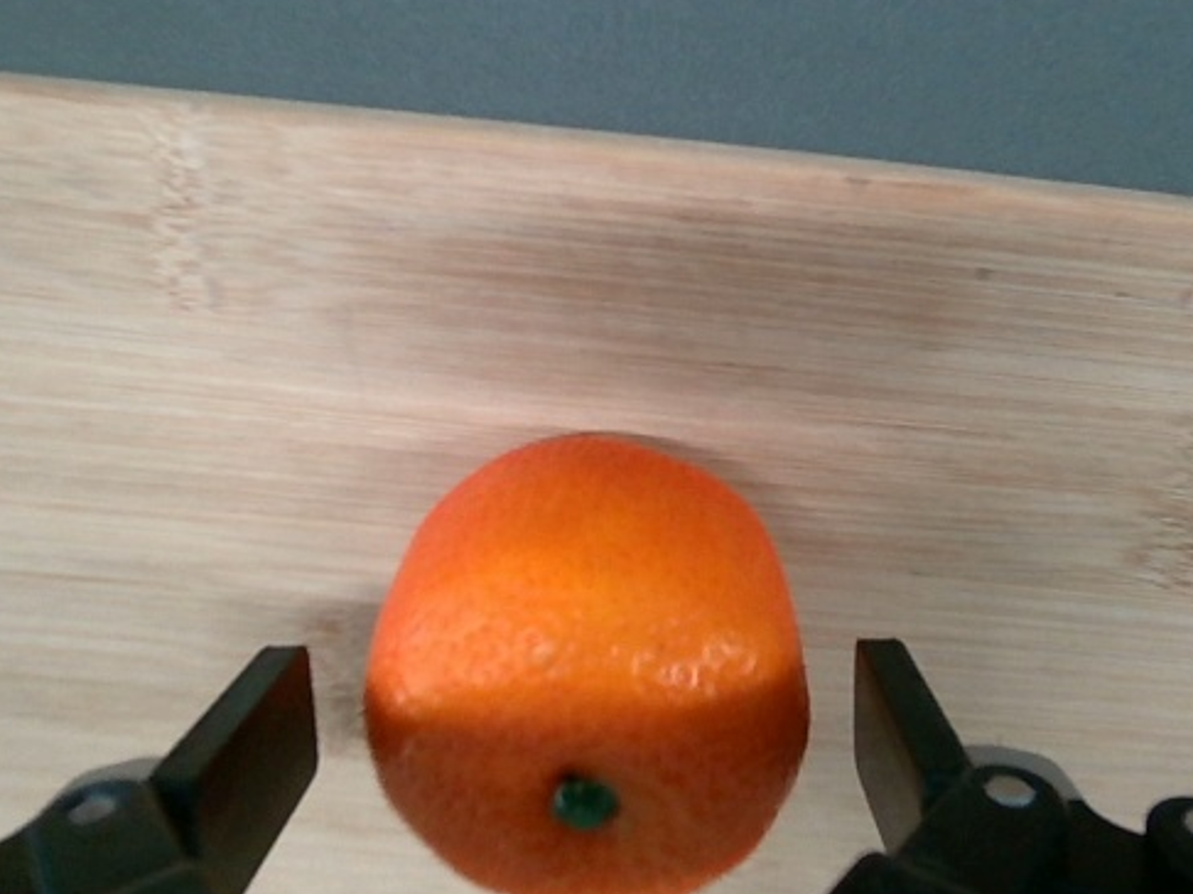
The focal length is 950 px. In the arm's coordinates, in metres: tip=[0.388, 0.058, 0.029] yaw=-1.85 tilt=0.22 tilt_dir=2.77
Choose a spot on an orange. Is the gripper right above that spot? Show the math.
Orange: at (587, 703)
Where the gripper would land: (588, 706)
Offset right in the picture ≈ 0.003 m
Offset up in the picture ≈ 0.026 m
Picture right, in the arm's axes = (cos(yaw), sin(yaw)) = (cos(-1.85), sin(-1.85)) = (-0.276, -0.961)
Picture up, in the arm's axes = (-sin(yaw), cos(yaw)) = (0.961, -0.276)
Move = offset right × picture right + offset up × picture up = 0.003 × (-0.276, -0.961) + 0.026 × (0.961, -0.276) = (0.024, -0.010) m
Target = tip + move = (0.388, 0.058) + (0.024, -0.010) = (0.412, 0.048) m
Length of the move = √(0.024² + (-0.010)²) = 0.026 m
Lined up (within 0.02 m)? 0.026 ≥ 0.02, so no
